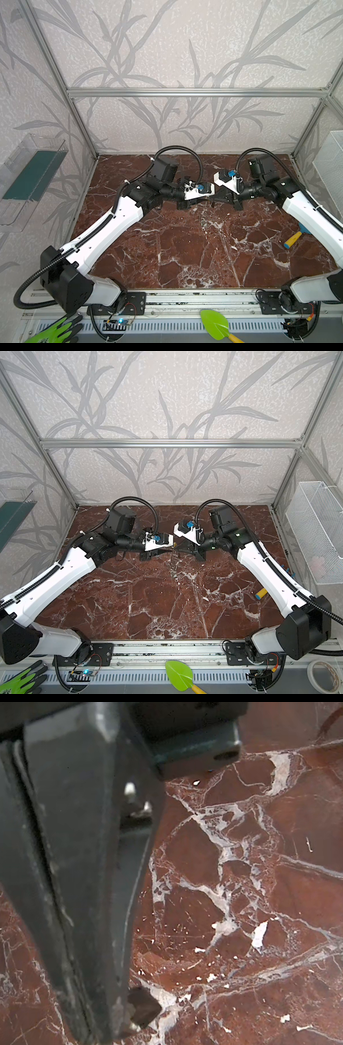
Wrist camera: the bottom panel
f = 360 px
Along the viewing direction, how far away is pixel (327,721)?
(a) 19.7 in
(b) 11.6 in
a
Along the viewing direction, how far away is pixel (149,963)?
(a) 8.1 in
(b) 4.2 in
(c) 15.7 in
c
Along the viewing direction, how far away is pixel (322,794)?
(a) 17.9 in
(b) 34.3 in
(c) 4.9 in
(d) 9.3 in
a
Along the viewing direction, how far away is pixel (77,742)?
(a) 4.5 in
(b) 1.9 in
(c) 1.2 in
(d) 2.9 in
d
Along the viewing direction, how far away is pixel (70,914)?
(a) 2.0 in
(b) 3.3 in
b
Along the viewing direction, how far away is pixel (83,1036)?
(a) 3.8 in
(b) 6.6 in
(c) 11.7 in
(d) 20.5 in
a
